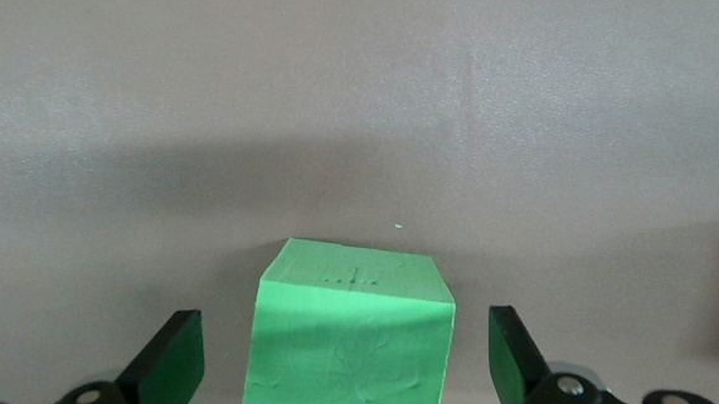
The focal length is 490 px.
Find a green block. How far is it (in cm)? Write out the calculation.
Position in the image: (354, 322)
Edge pixels: (252, 336), (446, 362)
Size in pixels = sqrt((446 - 252)**2 + (362 - 336)**2) = 196 px
Physical size ~ 5.8 cm
Distance from the camera = focal length * physical size / size in pixels = 490 * 5.8 / 196 = 14.5 cm
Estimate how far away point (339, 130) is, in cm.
20.4
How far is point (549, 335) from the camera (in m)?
0.208
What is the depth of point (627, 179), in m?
0.208
